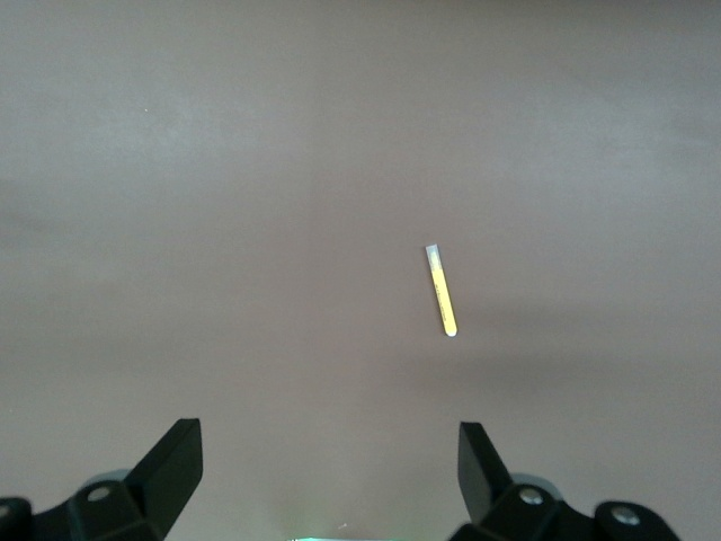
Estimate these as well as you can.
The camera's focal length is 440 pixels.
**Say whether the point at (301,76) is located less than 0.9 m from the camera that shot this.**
yes

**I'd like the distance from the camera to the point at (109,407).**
~0.63 m

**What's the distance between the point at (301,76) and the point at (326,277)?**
~0.27 m

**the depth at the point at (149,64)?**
~0.55 m

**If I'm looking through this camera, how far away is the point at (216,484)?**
~0.65 m

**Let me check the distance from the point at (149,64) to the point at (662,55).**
~0.67 m

